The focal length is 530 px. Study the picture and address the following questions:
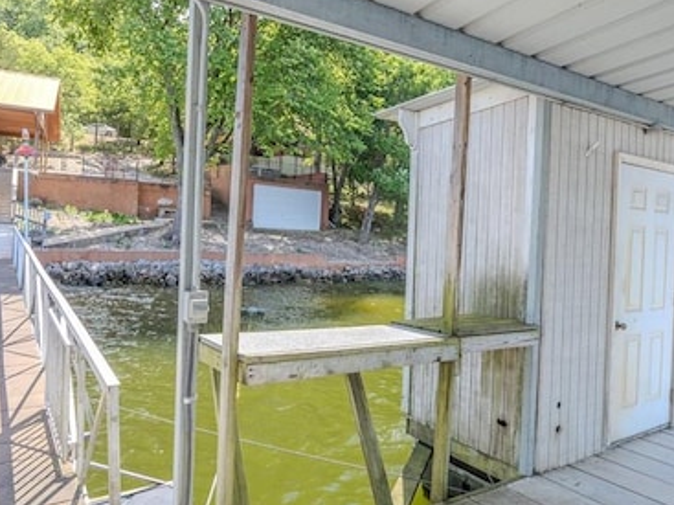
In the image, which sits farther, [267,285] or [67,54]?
[67,54]

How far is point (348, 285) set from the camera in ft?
51.8

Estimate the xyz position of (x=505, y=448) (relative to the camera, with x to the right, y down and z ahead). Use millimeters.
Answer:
(1114, 1279, 3445)

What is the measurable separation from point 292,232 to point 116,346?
43.8ft

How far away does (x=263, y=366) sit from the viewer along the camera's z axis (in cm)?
226

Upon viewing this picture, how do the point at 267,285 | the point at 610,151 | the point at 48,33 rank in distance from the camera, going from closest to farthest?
the point at 610,151, the point at 267,285, the point at 48,33

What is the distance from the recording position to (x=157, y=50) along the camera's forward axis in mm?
13402

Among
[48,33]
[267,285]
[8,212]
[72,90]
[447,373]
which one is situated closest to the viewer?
[447,373]

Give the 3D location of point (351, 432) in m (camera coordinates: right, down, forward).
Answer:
(0.18, 1.92, 5.76)

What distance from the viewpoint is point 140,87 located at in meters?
15.0

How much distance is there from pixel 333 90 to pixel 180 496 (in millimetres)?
14326

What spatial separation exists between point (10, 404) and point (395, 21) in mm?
3709

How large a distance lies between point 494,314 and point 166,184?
19.1m

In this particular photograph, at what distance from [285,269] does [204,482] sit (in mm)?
11254

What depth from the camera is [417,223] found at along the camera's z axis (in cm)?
418

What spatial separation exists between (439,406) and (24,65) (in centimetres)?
3575

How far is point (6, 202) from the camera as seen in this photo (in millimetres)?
18525

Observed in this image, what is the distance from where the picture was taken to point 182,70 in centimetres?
1424

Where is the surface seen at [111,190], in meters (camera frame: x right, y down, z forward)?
(-8.21, -2.32, 19.99)

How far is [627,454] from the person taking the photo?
3.70 metres

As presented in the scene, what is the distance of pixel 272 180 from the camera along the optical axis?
21915mm

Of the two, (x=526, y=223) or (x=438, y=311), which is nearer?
(x=526, y=223)
